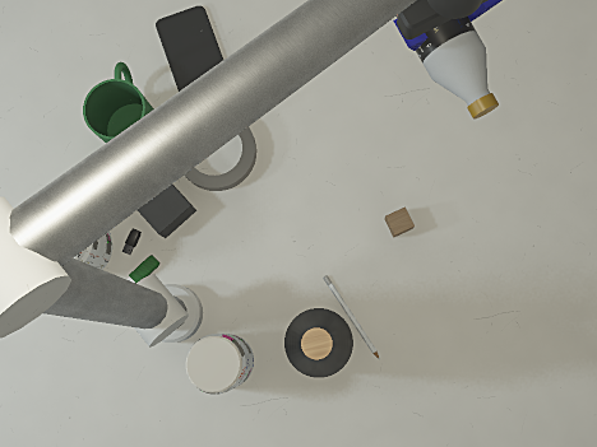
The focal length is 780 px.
1. Which sits further from the lens, the jar located at 220,363 or the bottle located at 318,343?
The jar.
2. What depth would a depth sensor at the camera report for the cube located at 399,222? Report lengths in millimetres. No need to be exact.
Around 1038 millimetres.
3. How far back from the lens is the mug located at 114,105? Report lengths in millimetres. No need to be exact.
Around 1082 millimetres.
